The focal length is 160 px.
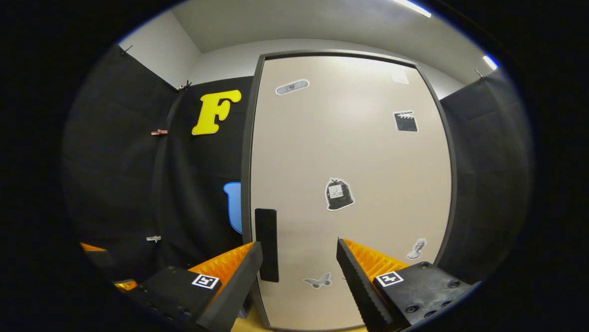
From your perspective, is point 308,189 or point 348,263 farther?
point 308,189

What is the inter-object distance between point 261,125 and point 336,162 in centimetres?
13.5

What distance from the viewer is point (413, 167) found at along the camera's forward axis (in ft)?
0.672

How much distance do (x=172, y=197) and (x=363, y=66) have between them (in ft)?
3.084

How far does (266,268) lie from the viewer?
0.698ft

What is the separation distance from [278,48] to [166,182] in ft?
4.343

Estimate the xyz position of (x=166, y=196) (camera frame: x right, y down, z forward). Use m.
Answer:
(-0.655, 0.170, 0.611)

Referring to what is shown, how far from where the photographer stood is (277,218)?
223 mm

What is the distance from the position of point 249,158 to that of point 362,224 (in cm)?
20.7

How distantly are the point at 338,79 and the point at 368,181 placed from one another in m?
0.209

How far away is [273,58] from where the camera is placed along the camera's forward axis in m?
0.269

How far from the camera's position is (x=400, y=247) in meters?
0.187

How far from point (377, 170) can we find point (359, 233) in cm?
10.9

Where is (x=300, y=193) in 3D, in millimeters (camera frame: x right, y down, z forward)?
(9, 44, 224)

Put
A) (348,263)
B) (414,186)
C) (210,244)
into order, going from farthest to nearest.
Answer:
(210,244)
(414,186)
(348,263)

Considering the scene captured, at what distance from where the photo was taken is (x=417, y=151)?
207 mm

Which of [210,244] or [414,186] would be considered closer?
[414,186]

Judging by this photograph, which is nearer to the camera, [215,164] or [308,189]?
[308,189]

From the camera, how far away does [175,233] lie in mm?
588

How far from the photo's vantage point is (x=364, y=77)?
0.239 metres

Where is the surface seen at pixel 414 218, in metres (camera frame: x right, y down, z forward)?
(0.194, 0.095, 0.192)

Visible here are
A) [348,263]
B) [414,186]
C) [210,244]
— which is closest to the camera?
[348,263]

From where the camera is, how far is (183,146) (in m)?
0.683
